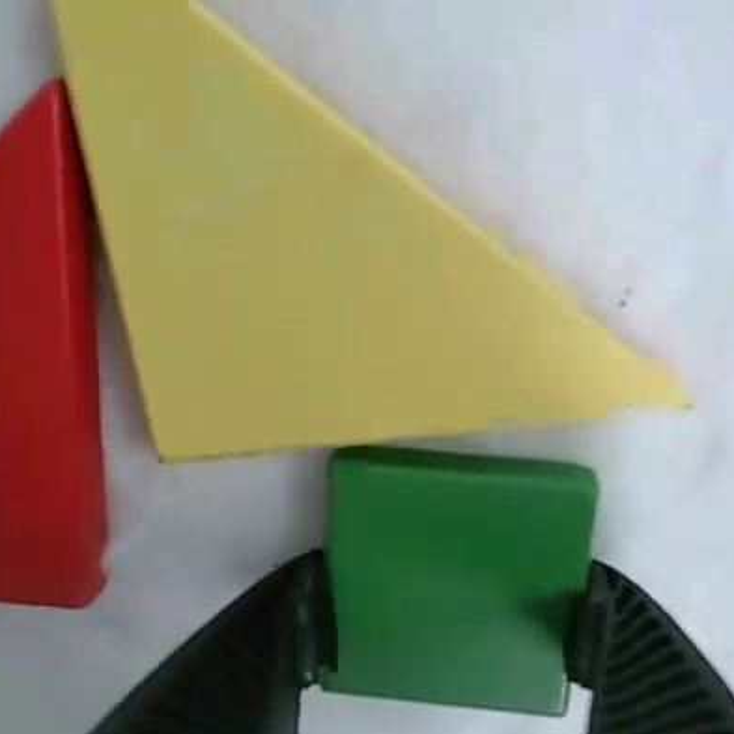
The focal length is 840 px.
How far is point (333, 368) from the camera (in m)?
0.109
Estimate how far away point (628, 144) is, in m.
0.104
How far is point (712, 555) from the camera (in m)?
0.125
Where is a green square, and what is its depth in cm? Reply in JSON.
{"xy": [456, 563], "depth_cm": 11.8}
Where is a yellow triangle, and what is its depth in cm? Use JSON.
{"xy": [299, 281], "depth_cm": 10.5}
